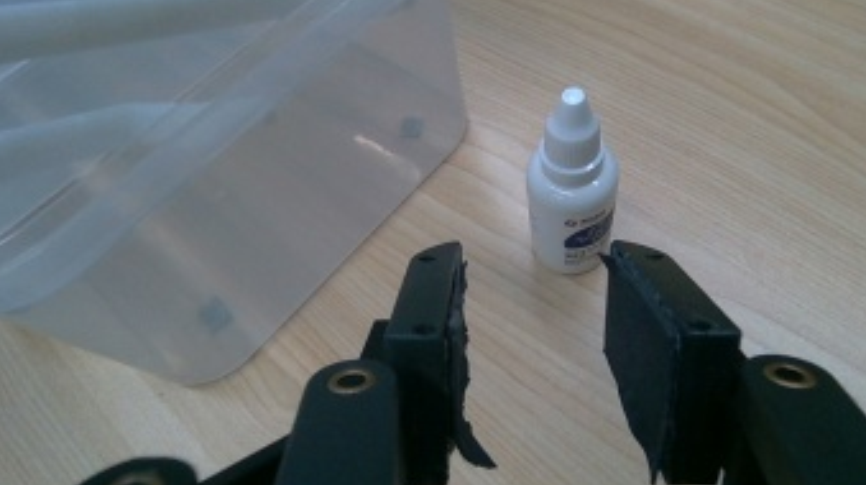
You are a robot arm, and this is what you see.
the dropper bottle near (570,185) measured width: 2.9 cm
